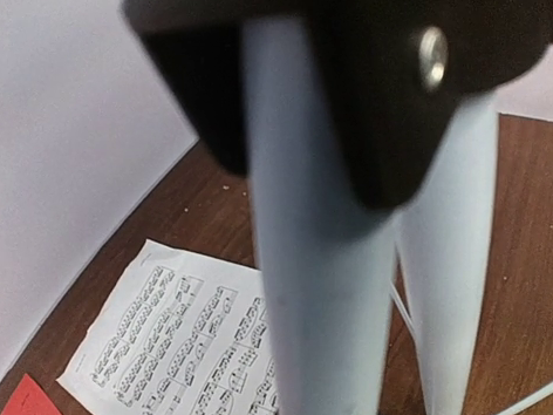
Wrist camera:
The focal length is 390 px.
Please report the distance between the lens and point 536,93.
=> about 16 inches
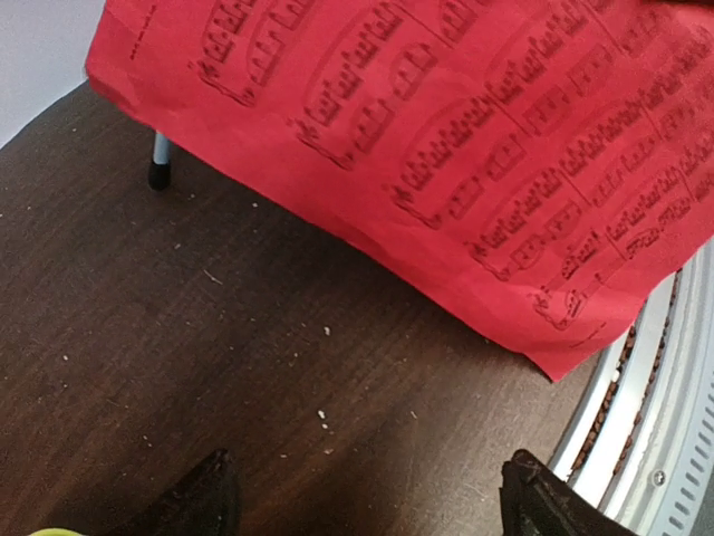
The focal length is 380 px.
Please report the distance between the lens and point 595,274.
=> about 7 inches
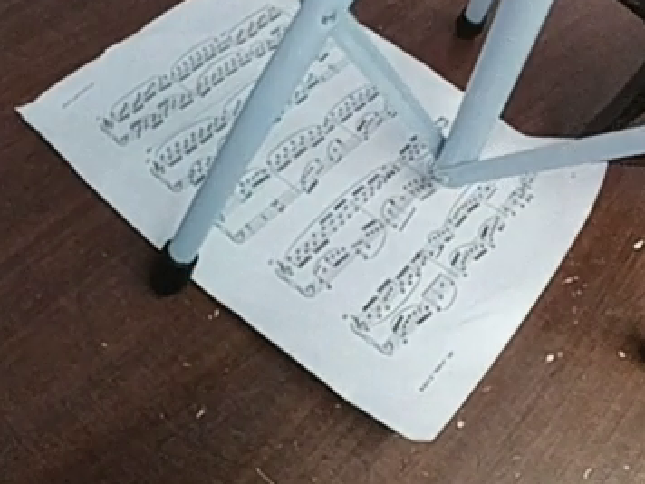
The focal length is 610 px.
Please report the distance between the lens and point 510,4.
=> about 9 inches
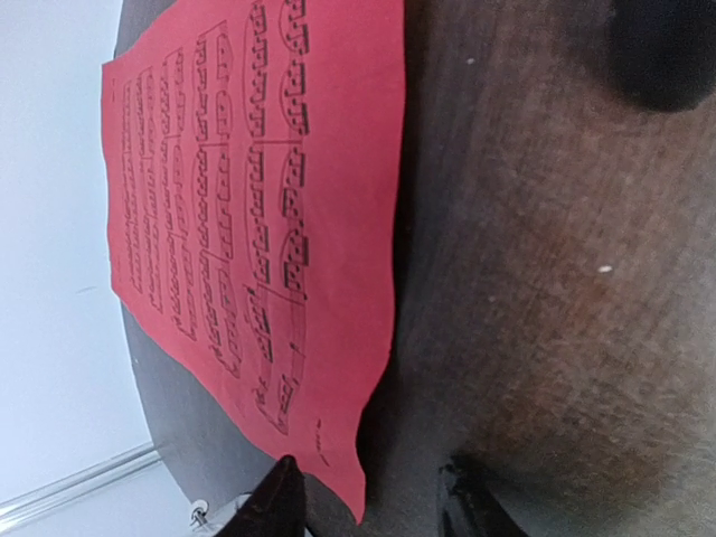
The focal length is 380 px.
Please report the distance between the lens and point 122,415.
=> about 17 inches
